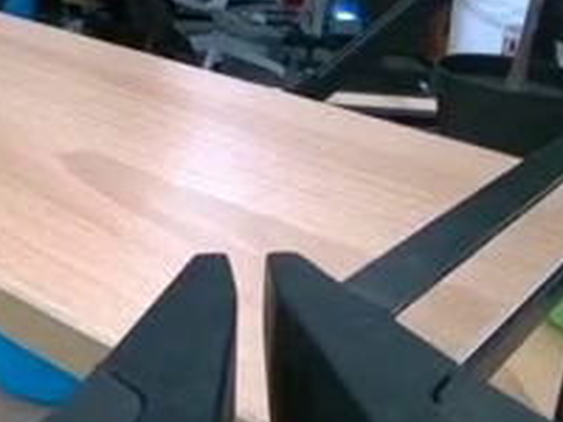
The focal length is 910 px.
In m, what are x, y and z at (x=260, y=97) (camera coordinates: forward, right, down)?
(0.368, -0.009, -0.046)

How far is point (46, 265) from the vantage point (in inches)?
8.28

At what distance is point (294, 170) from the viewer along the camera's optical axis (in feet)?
0.96

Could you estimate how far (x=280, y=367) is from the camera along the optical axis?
0.323 ft

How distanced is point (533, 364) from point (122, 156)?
29.4 cm

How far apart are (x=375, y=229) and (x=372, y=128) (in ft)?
0.30

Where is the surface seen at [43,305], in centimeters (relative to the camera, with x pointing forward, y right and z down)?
(19.4, -5.2, 2.0)

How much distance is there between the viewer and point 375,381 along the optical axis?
0.249 feet

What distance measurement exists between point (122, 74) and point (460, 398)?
32.0cm

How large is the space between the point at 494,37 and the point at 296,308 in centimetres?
74.5

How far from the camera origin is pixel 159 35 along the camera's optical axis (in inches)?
28.84

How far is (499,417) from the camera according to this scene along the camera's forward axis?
0.231 ft

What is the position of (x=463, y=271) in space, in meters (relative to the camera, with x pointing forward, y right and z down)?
(0.223, 0.042, 0.014)

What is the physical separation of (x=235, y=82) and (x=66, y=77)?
0.07 m

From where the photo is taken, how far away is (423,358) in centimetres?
8.1

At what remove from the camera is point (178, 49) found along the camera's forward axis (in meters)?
0.76

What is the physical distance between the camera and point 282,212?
10.27 inches

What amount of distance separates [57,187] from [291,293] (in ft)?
0.56
